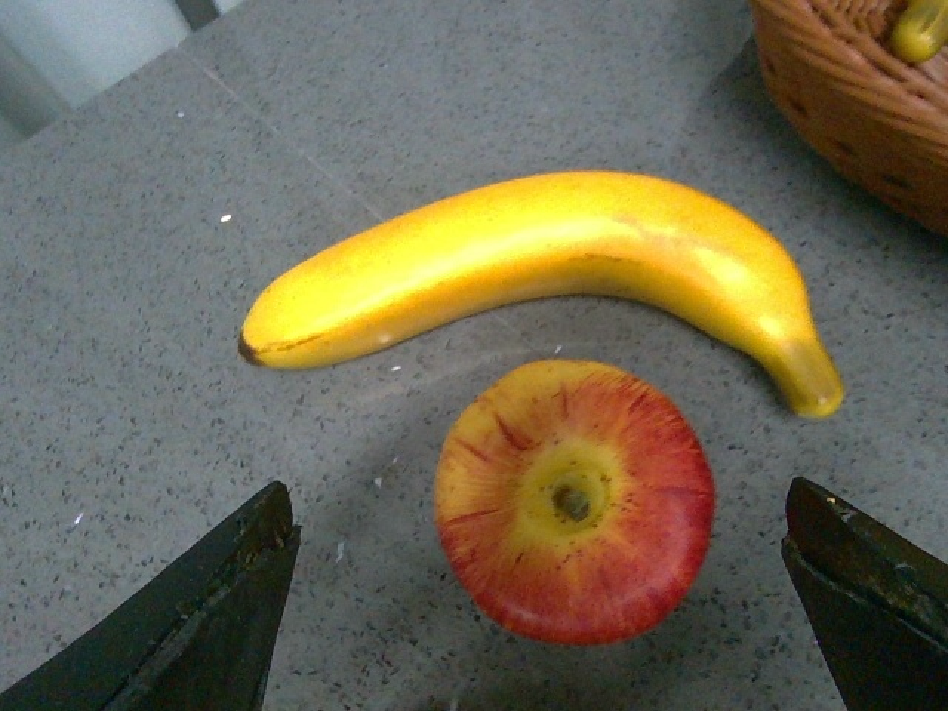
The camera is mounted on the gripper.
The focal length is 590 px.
- The wicker basket at column 870, row 110 within 3.4 in of the fingers' ends? (Y/N)
= N
- Estimate how much forward motion is left before the fingertips come level with the banana at column 643, row 237. Give it in inches. Leave out the unit.
= 4.0
- What's the approach distance from the fingertips to the apple at column 573, row 485? Give it in inches. Leave out the unit.
= 0.9
